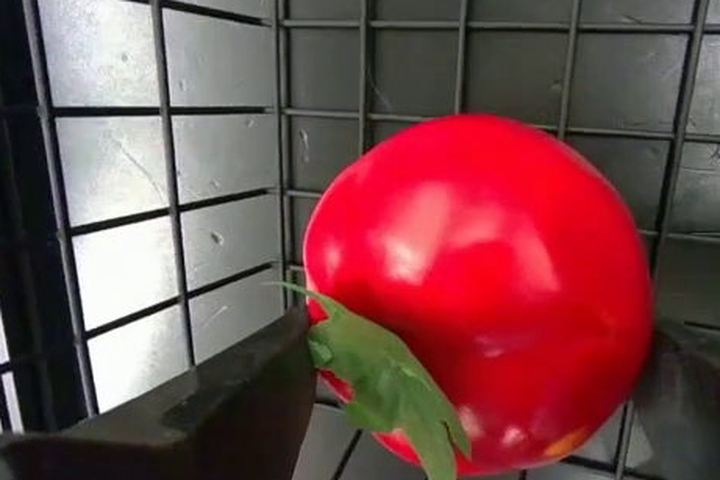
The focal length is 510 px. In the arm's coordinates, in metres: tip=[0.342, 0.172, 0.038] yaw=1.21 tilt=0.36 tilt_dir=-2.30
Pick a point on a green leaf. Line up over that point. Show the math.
Green leaf: at (384, 372)
Spot straight below the gripper: (473, 327)
Offset right in the picture: about -0.005 m
Offset up in the picture: about 0.005 m, ignoring height (the point only appears below the landing spot because of the viewpoint)
Picture right, in the arm's axes = (cos(yaw), sin(yaw)) = (cos(1.21), sin(1.21)) = (0.353, 0.936)
Picture up, in the arm's axes = (-sin(yaw), cos(yaw)) = (-0.936, 0.353)
Move = offset right * picture right + offset up * picture up = -0.005 * (0.353, 0.936) + 0.005 * (-0.936, 0.353) = (-0.006, -0.003) m
New position = tip + move = (0.342, 0.172) + (-0.006, -0.003) = (0.336, 0.169) m
Length of the move = sqrt((-0.006)^2 + (-0.003)^2) = 0.007 m
Already lined up (within 0.02 m)? 0.007 < 0.02, so yes
